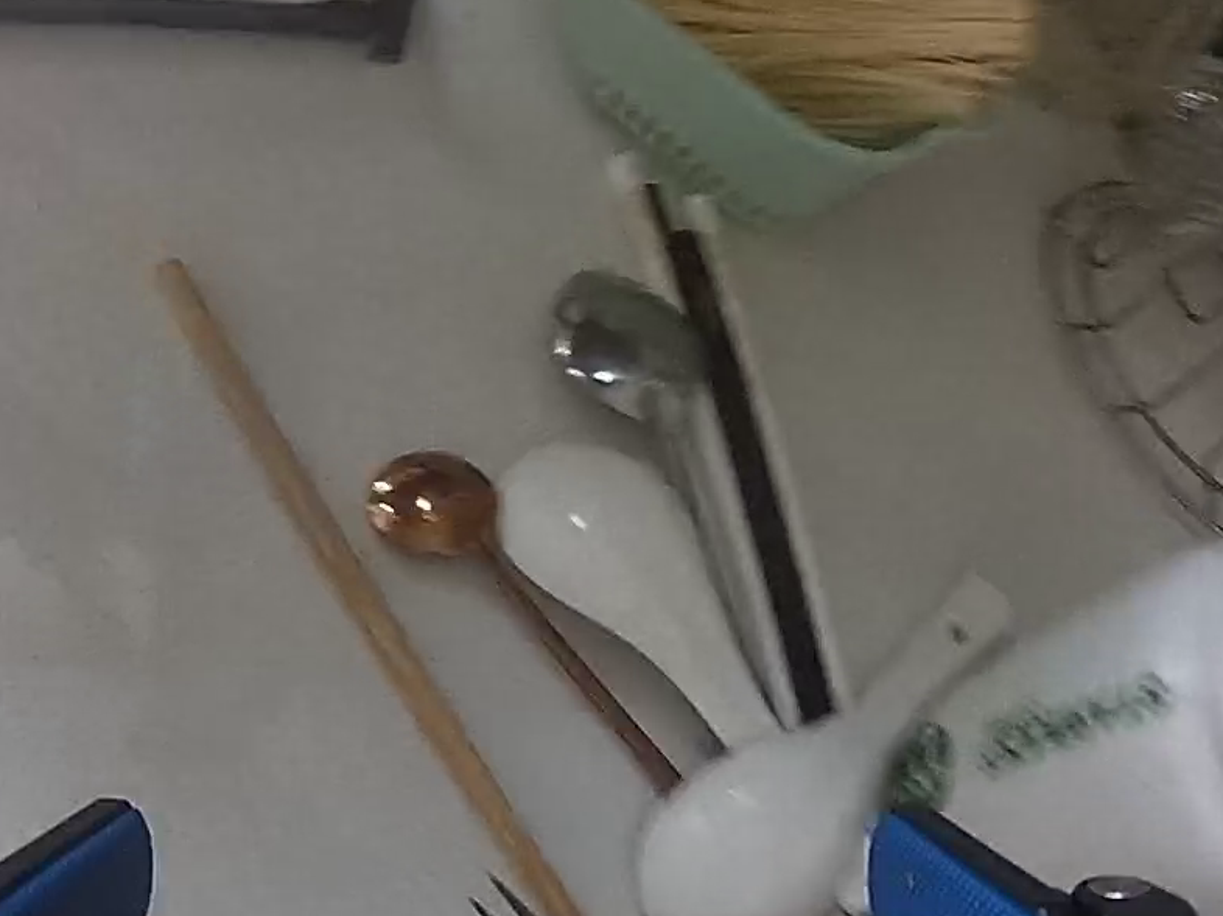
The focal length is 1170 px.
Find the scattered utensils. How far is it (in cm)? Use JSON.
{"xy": [623, 563], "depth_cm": 29.3}
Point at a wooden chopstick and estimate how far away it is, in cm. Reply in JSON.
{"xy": [422, 681], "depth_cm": 27.9}
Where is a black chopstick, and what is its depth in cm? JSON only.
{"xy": [749, 485], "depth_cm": 32.1}
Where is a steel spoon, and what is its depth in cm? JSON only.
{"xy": [623, 336], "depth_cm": 32.7}
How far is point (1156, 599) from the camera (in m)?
0.212
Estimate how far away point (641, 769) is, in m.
0.287
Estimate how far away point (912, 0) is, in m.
0.307
